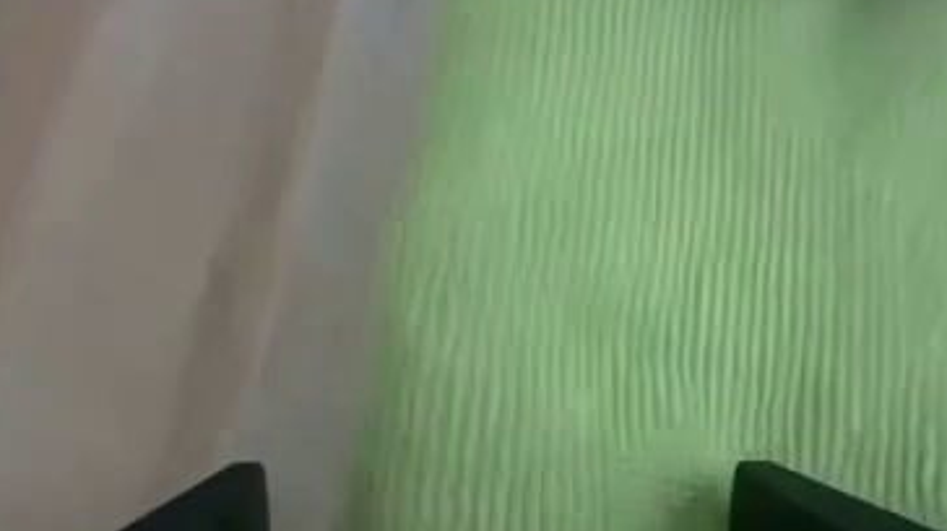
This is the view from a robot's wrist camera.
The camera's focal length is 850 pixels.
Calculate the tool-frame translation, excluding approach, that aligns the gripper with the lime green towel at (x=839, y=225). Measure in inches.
Shift 2.0 in to the right and 1.1 in up.

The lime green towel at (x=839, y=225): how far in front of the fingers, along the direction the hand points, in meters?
Roughly 0.031 m.

